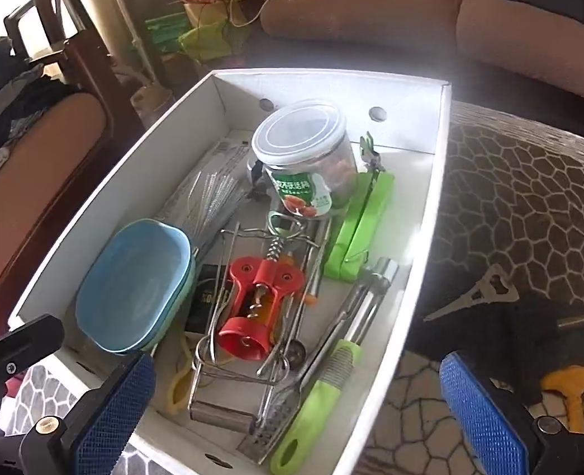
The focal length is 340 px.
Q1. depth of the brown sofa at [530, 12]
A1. about 27.2 in

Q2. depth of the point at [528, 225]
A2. about 12.4 in

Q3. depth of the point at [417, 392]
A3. about 9.7 in

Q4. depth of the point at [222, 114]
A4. about 18.3 in

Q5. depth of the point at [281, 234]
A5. about 12.6 in

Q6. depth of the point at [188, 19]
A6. about 48.9 in

